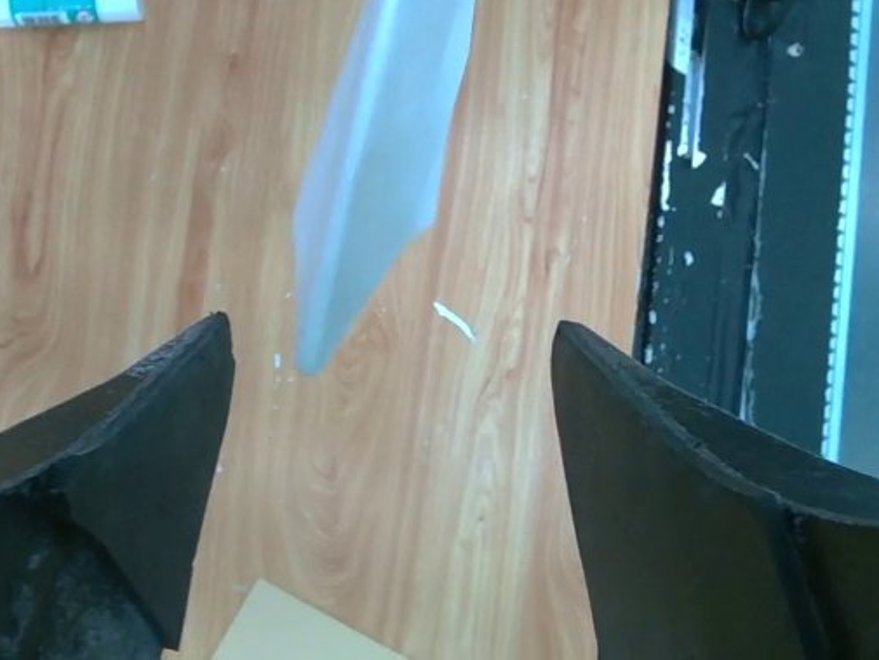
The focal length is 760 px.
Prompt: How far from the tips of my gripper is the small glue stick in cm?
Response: 35.5

